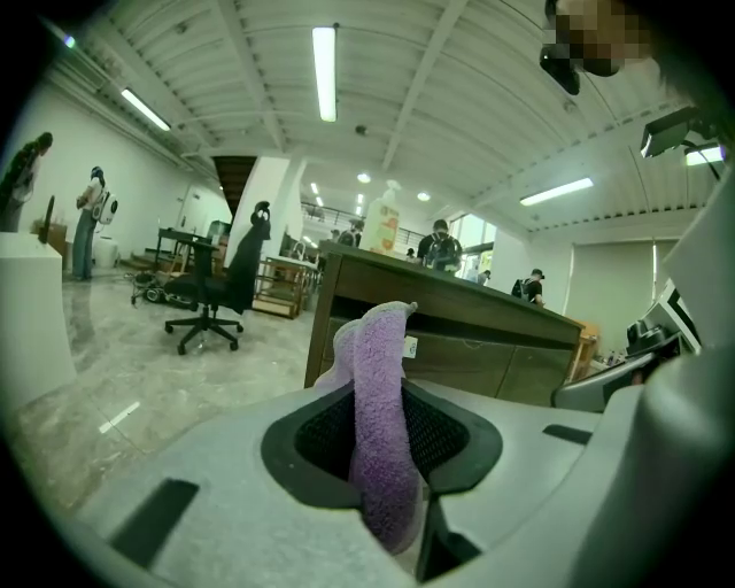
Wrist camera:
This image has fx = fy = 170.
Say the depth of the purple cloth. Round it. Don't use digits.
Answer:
eight centimetres
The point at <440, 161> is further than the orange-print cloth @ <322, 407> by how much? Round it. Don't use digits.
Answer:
not found
